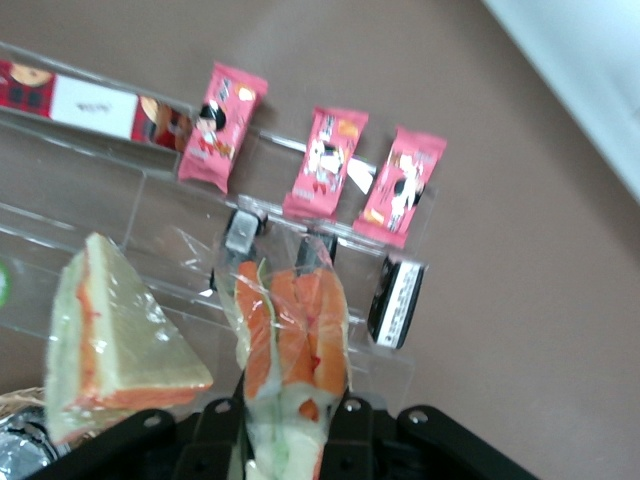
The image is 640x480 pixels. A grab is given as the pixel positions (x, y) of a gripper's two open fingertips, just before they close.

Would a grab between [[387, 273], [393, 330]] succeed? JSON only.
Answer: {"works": false, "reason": "too_narrow"}

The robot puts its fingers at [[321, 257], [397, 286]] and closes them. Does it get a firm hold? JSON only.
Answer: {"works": false, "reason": "finger_hits_object"}

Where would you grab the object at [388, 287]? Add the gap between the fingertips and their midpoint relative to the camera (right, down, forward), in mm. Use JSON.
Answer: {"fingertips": [[362, 295], [417, 308]], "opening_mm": 53, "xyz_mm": [60, 56, 352]}

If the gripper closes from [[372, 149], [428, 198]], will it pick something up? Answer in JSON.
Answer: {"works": true}

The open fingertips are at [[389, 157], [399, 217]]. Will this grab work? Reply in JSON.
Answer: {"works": false, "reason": "too_narrow"}

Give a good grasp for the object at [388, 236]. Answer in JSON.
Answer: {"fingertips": [[365, 175], [424, 199]]}

